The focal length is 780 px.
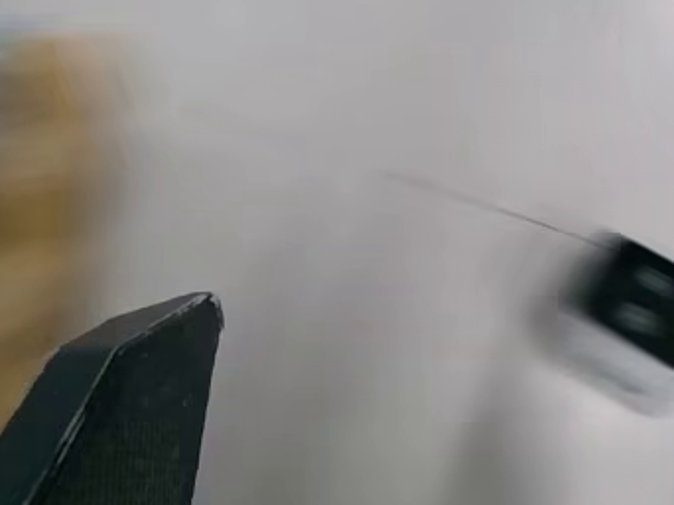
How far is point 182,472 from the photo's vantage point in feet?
0.286

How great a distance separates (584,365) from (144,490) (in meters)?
0.179

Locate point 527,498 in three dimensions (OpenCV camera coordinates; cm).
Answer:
(4.8, 6.2, 19.4)

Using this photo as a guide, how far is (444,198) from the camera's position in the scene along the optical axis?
27.0 cm

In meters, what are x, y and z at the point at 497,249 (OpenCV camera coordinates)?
(0.054, -0.001, 0.258)

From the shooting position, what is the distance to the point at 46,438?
66 millimetres

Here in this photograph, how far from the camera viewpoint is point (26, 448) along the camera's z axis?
6.5cm

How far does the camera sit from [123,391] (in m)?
0.074

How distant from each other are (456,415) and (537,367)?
3.3cm

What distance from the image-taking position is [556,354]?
232 mm

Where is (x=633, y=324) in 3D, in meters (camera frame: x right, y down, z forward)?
(0.086, 0.021, 0.218)

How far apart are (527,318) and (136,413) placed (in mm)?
181

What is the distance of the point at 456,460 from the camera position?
0.656 feet

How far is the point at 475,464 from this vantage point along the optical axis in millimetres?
200

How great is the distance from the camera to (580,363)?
0.754 feet
